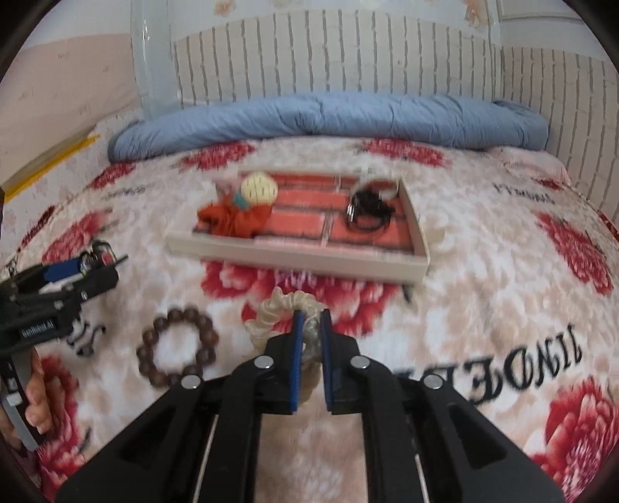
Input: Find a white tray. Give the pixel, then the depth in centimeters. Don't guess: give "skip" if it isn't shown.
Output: [294, 254], 25.1 cm
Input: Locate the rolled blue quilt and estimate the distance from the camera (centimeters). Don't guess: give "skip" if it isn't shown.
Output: [329, 116], 70.5 cm
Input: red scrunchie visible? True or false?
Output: true
